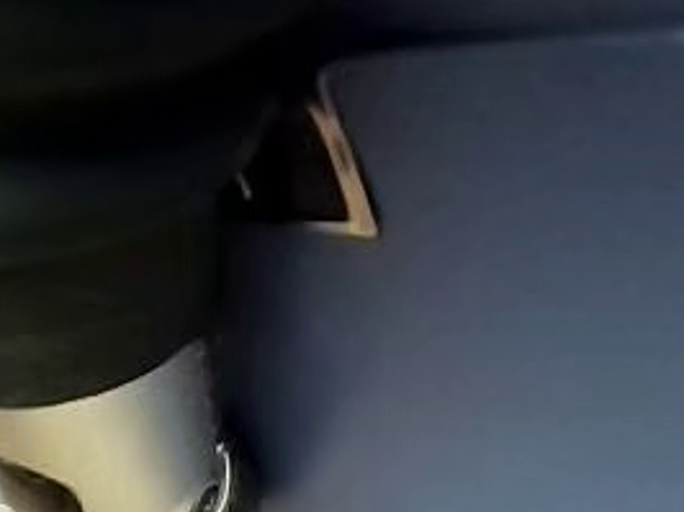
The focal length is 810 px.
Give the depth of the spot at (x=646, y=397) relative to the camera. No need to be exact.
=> 7 cm
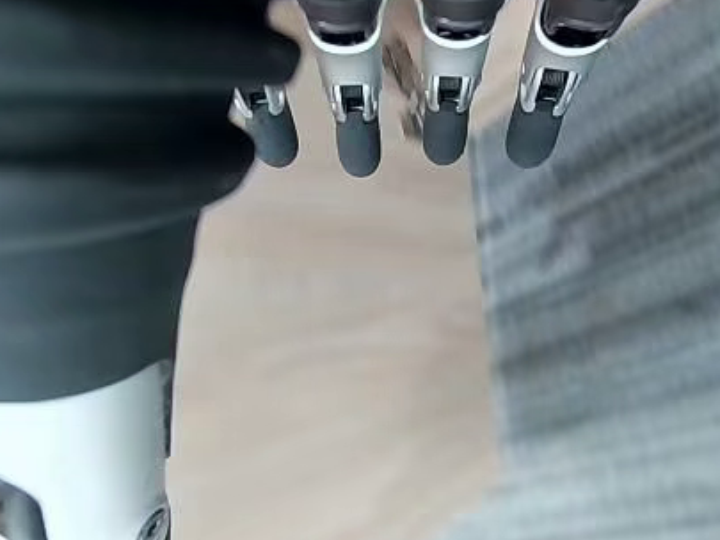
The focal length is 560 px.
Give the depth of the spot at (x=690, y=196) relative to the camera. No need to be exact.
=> 57 cm
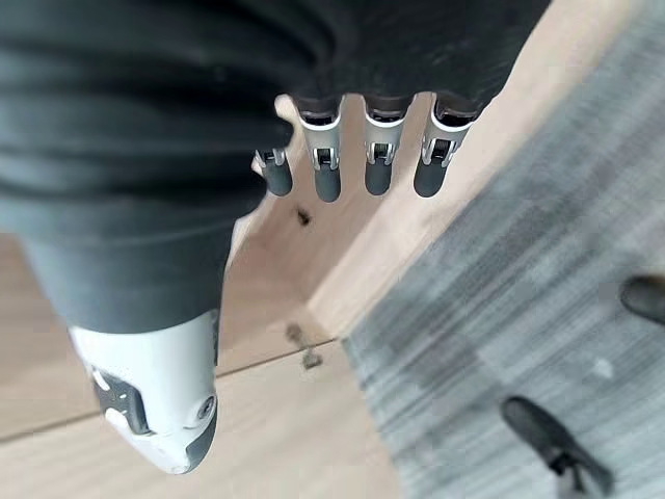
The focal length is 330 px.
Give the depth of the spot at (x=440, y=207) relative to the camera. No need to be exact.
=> 58 cm
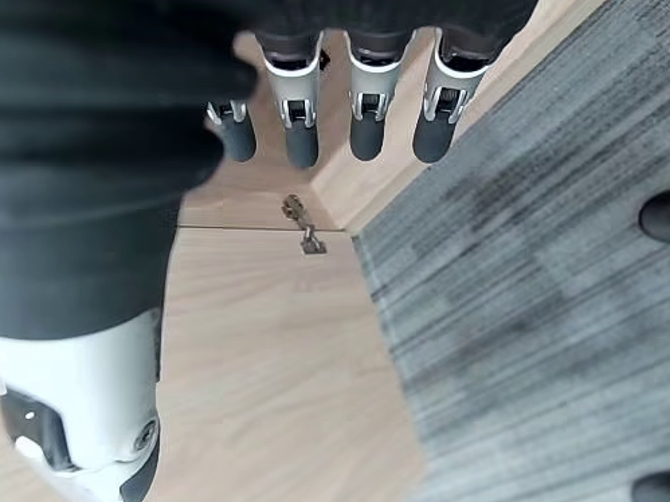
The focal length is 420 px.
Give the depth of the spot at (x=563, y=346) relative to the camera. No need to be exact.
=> 62 cm
